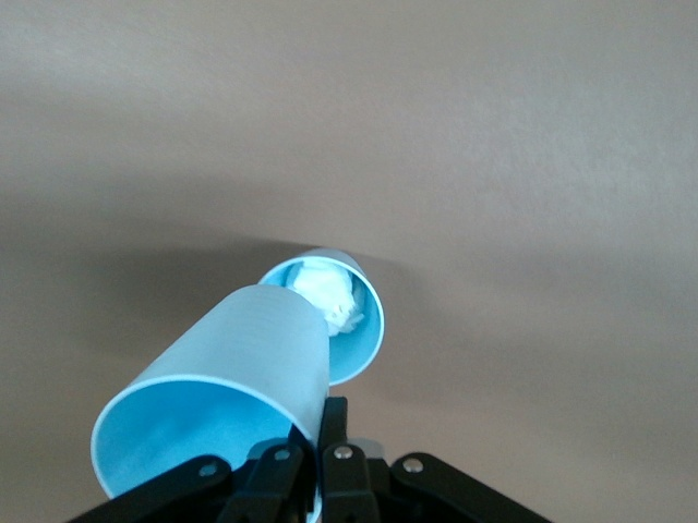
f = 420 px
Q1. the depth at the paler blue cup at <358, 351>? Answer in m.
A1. 0.275 m.

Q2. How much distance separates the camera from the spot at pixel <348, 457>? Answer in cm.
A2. 11.5 cm.

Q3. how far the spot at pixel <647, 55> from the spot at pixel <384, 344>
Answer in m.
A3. 0.261 m.

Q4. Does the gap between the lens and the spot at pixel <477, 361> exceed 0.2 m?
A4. Yes.

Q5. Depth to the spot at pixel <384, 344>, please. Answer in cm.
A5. 31.7 cm.

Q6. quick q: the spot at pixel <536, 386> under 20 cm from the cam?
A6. No.

